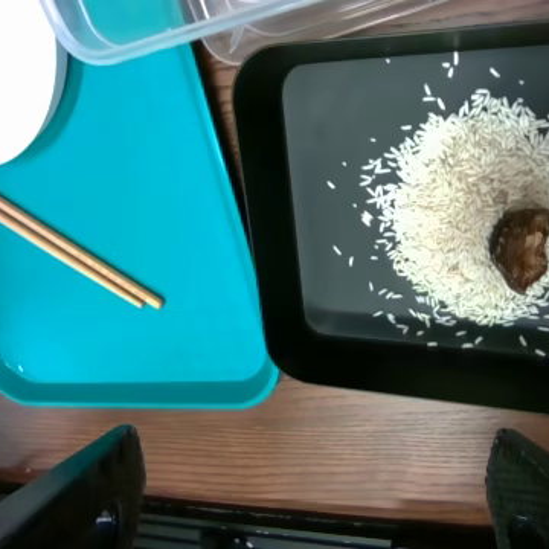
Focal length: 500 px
- forward reach from the fingertips to the teal tray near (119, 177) (centimeters): 25.4
- the teal tray offset from gripper (L/R) (centimeters; positive means right): -13.1
